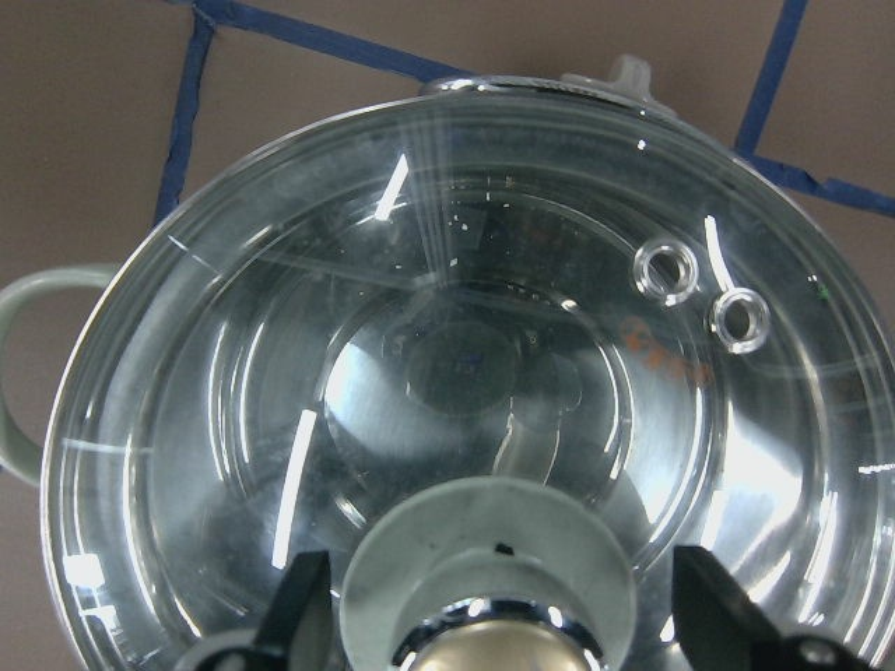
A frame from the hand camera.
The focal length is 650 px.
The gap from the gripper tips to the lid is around 0.131m.
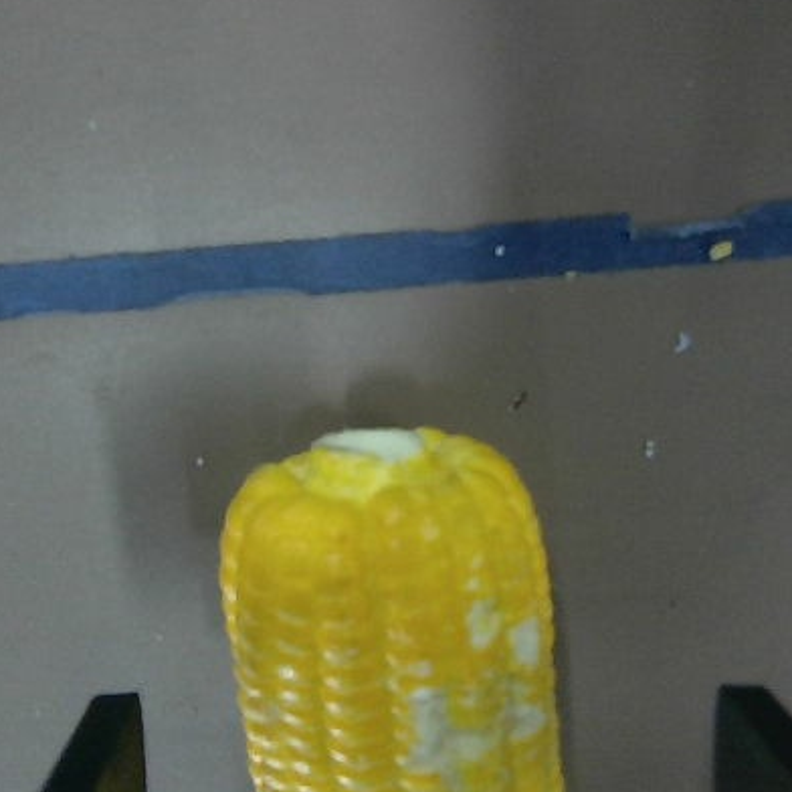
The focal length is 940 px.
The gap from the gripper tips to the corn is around 0.039m.
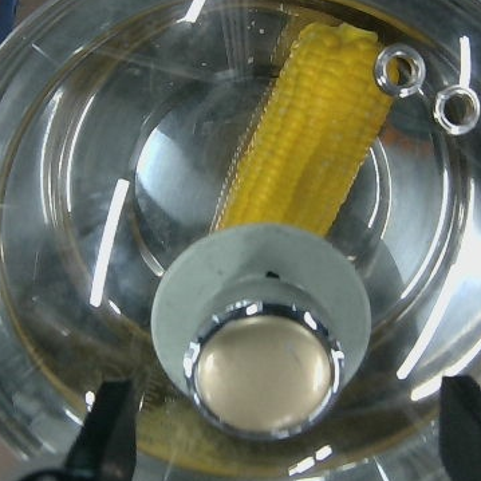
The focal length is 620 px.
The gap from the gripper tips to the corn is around 0.124m.
